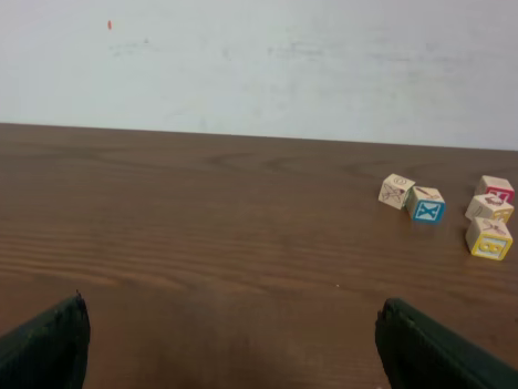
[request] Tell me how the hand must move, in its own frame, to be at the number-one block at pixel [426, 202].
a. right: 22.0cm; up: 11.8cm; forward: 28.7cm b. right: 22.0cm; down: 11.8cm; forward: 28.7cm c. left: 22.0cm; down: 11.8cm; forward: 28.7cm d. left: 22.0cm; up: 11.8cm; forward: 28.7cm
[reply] b.
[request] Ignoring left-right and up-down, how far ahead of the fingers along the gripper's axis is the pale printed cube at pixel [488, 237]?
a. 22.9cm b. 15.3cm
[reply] a.
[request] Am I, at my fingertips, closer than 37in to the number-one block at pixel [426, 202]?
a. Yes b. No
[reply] a.
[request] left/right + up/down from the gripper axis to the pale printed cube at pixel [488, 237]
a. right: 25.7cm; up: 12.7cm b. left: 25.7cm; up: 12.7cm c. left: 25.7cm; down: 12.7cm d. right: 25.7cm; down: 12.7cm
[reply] d.
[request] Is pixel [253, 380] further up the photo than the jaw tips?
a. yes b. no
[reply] b.
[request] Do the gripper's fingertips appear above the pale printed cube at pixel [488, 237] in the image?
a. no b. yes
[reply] a.
